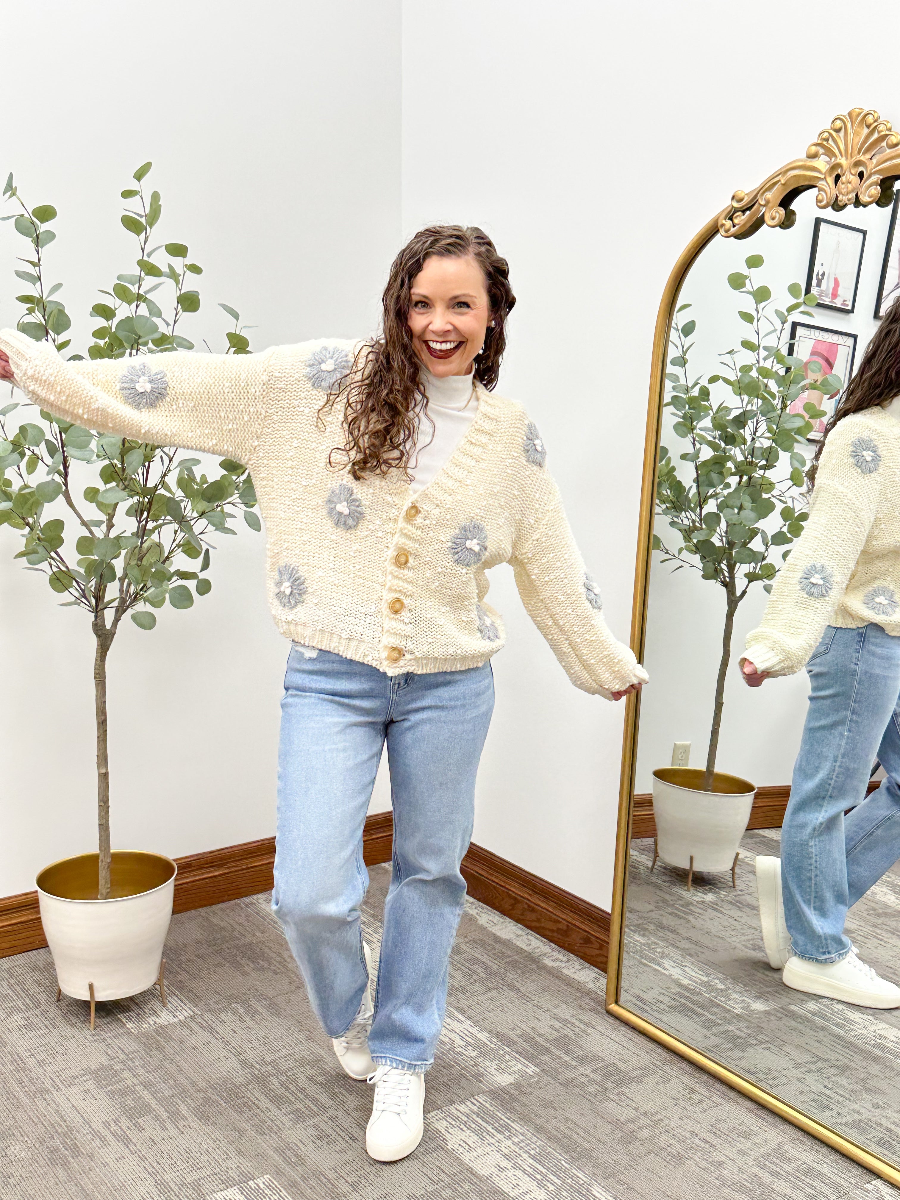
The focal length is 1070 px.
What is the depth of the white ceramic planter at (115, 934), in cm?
206.1
